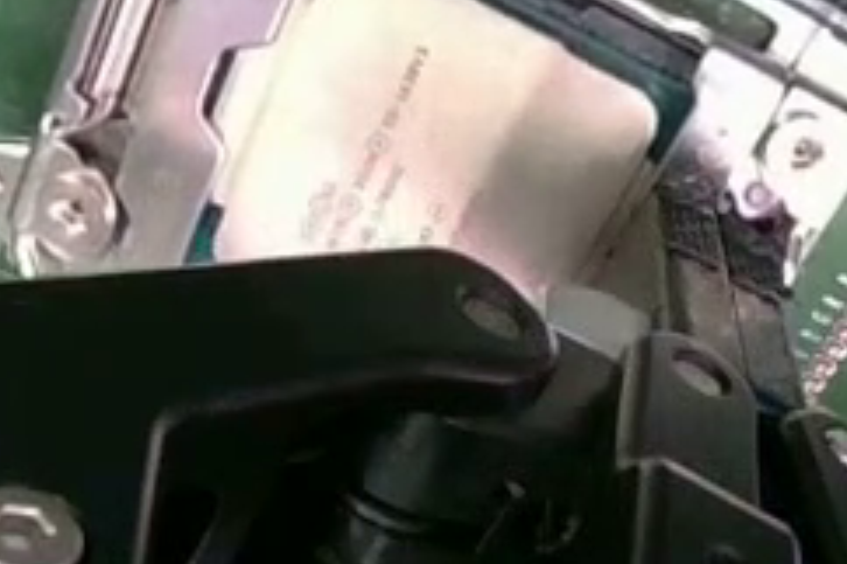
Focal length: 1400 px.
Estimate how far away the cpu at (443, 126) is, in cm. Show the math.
Physical size: about 4.5 cm
Opposite edges: (235, 97), (644, 155)
Apparent size = sqrt((644 - 235)^2 + (155 - 97)^2) = 413 px
Depth = focal length * physical size / apparent size = 1400 * 4.5 / 413 = 15.3 cm
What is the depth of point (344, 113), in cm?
15.0
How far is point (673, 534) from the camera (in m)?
0.092
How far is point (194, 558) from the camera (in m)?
0.094
